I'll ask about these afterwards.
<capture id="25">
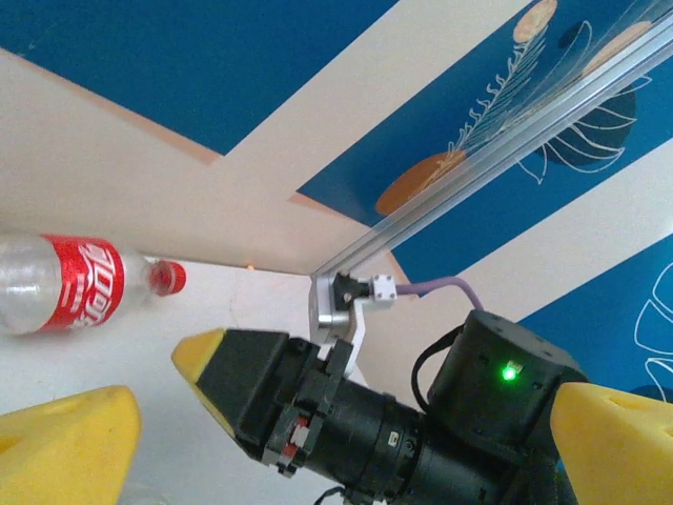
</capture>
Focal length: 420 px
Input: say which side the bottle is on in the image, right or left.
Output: Left
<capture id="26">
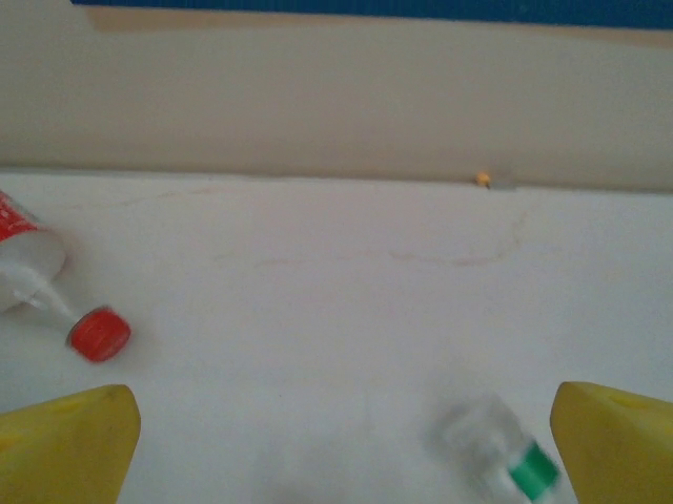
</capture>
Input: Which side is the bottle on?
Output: Right
